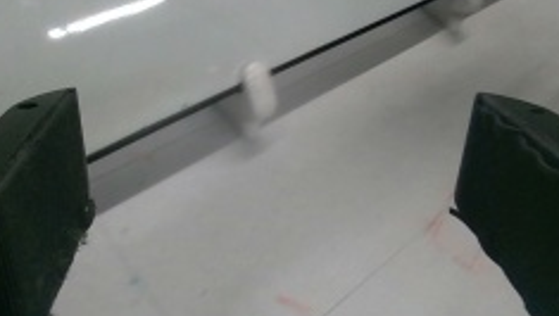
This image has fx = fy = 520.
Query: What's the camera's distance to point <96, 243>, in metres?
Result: 0.178 metres.
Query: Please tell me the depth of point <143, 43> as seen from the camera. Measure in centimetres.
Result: Close to 17.4 centimetres.
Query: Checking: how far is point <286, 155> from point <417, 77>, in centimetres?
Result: They're about 10.4 centimetres apart.
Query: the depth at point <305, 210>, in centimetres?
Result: Somewhere near 21.4 centimetres.
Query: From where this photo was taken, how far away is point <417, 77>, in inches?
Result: Maybe 11.4 inches.
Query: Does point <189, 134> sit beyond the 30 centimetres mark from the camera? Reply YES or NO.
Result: NO
